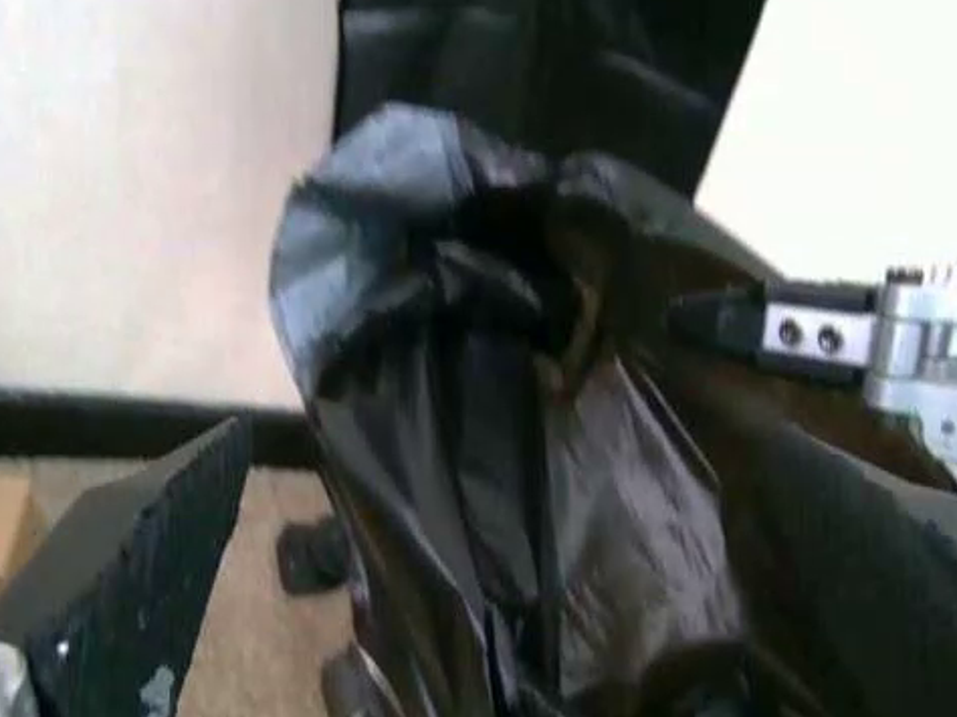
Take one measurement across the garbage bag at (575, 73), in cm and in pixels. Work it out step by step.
Real size ≈ 26.8 cm
Endpoints: (340, 73), (737, 73)
Size in pixels = 737 - 340 = 397 px
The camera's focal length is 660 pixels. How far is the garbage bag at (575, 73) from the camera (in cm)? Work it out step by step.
Distance from the camera = focal length * real size / size in pixels = 660 * 26.8 / 397 = 44.6 cm
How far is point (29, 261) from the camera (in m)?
0.475
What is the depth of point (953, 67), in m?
0.571
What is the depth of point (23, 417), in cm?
52.7
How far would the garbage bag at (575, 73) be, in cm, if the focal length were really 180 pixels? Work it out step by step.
Distance from the camera = focal length * real size / size in pixels = 180 * 26.8 / 397 = 12.2 cm
